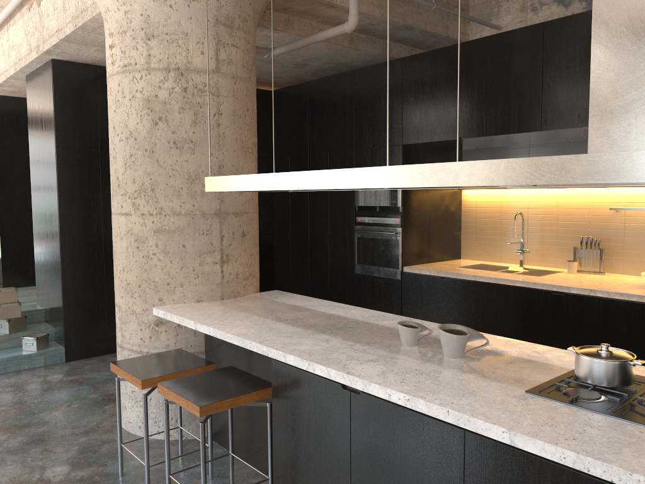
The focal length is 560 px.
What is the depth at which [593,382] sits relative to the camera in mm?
2055

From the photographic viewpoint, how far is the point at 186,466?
347 cm

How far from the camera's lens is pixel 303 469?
2512 millimetres

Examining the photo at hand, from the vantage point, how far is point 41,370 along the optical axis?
5413 mm

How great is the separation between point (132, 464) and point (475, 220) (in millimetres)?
4216

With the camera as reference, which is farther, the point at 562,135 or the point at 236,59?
the point at 562,135

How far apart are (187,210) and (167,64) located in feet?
3.13

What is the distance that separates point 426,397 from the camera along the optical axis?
1.99 m

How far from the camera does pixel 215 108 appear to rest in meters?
3.77

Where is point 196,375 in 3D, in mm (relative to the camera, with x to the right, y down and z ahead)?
(-686, 727, 3047)

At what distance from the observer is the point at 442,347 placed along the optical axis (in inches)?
97.9

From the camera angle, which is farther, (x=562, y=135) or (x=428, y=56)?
(x=428, y=56)

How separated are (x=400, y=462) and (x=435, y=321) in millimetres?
3394

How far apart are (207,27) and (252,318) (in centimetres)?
178

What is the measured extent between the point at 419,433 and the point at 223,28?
296cm

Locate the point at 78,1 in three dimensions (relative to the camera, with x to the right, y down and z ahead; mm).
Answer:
(-1915, -1885, 4383)

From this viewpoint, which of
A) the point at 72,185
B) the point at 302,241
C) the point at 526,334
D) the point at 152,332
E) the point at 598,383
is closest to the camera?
the point at 598,383

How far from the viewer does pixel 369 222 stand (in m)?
5.96

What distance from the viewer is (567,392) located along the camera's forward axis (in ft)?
6.64

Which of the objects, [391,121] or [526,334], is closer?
[526,334]

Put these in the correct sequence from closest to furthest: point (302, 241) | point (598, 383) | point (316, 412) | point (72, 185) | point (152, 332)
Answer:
1. point (598, 383)
2. point (316, 412)
3. point (152, 332)
4. point (72, 185)
5. point (302, 241)

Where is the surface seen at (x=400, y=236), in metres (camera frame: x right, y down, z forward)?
(0.78, -0.06, 5.63)

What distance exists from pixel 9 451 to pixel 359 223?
377 centimetres
